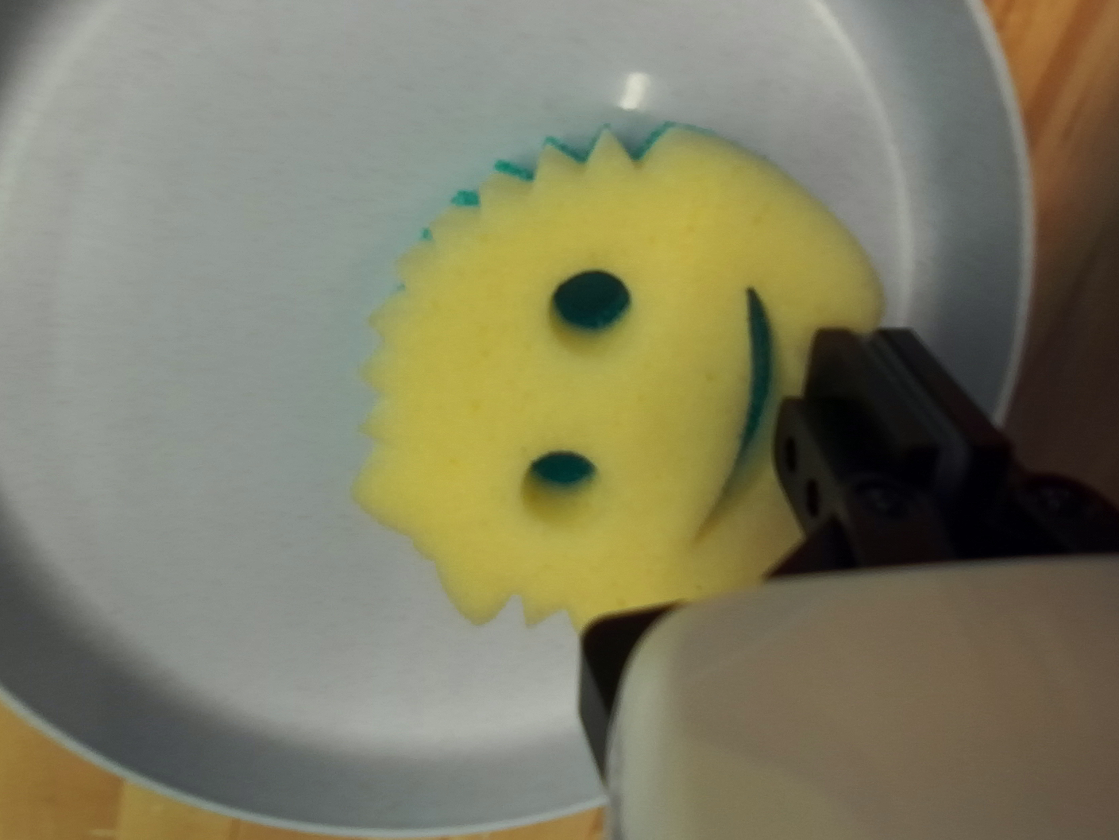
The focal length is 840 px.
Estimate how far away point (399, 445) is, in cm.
16.3
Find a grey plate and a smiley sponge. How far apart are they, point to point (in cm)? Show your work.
Grey plate: at (133, 171), depth ~ 17.1 cm
Smiley sponge: at (626, 284), depth ~ 15.7 cm
Offset in the image plane ~ 10.1 cm
Depth offset = 17.1 - 15.7 = 1.4 cm
Distance = sqrt(offset in the image plane**2 + depth offset**2) = sqrt(10.1**2 + 1.4**2) = 10.2 cm
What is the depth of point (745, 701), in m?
0.069
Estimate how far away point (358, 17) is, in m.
0.166
